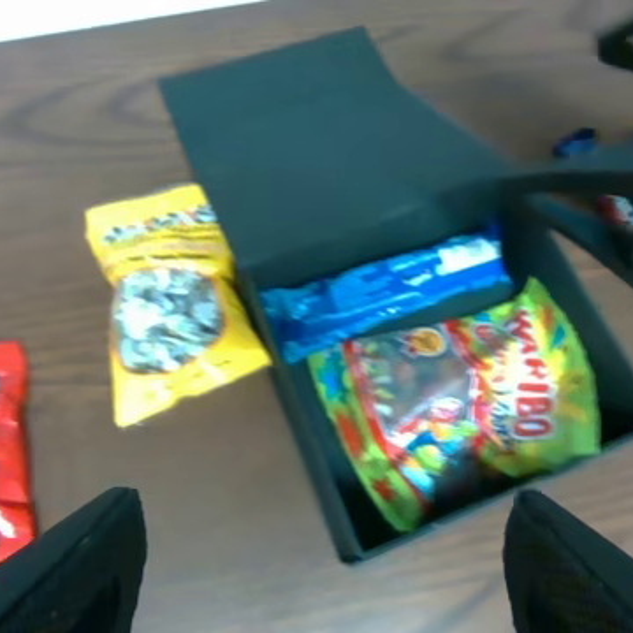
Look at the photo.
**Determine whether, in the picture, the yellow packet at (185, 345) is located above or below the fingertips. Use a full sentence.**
In the picture, the yellow packet at (185, 345) is above the fingertips.

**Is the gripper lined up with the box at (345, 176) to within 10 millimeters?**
Nope

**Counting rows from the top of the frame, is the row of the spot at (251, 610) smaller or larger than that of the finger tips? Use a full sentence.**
The row number is larger for the spot at (251, 610).

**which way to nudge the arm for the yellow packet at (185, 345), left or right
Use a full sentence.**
To center on the yellow packet at (185, 345), the arm must translate left.

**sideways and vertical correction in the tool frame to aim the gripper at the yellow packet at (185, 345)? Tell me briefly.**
You'd move 8.9 centimeters left and 11.1 centimeters down.

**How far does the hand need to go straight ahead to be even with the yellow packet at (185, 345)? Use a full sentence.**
Along where the gripper points, the separation between its tips and the yellow packet at (185, 345) is 26.0 centimeters.

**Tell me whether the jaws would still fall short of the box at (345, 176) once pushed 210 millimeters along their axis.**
Yep

